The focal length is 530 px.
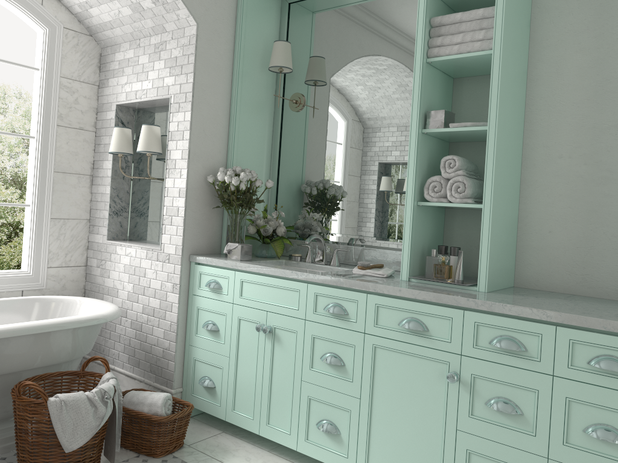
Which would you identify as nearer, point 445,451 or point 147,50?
point 445,451

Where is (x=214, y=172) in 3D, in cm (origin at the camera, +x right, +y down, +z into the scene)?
(-69, -27, 389)

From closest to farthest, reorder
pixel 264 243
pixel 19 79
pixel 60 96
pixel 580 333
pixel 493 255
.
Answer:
pixel 580 333, pixel 493 255, pixel 264 243, pixel 60 96, pixel 19 79

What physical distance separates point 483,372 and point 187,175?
2283mm

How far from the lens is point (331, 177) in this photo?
392cm

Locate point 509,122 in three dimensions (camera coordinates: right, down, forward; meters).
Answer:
(1.08, -0.47, 2.88)

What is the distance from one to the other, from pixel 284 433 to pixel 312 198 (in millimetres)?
1652

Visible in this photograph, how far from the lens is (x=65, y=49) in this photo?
4205 millimetres

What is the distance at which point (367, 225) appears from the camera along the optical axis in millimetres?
3706

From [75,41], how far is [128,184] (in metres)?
1.20

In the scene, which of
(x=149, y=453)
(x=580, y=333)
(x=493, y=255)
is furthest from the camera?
(x=149, y=453)

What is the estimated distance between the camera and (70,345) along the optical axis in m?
3.29

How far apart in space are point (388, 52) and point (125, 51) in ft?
6.82

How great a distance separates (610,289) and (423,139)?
4.13 feet

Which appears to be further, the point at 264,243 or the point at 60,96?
the point at 60,96

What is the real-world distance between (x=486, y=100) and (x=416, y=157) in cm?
62

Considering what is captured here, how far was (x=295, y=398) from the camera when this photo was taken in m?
3.12

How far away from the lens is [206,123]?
381 cm

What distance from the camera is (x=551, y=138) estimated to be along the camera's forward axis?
9.83 ft

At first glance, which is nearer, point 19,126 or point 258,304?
point 258,304

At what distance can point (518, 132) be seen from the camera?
3.01 meters

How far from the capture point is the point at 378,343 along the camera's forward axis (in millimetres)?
2791

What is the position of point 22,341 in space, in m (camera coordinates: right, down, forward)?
(-1.63, 0.75, 3.03)
